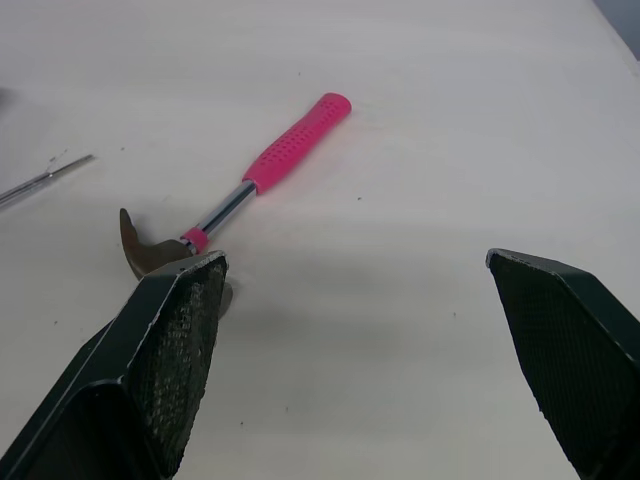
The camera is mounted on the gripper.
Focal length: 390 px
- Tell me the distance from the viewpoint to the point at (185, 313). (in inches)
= 2.9
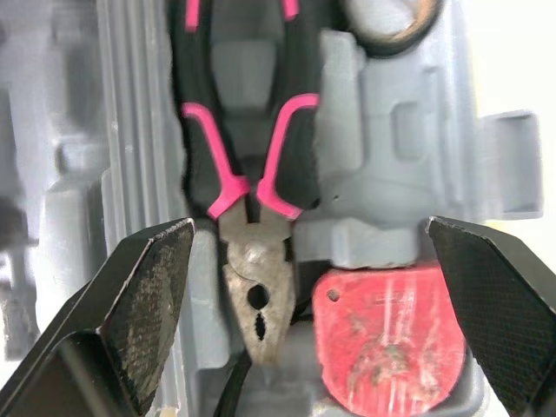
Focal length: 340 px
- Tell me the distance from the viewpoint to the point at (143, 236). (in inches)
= 2.9
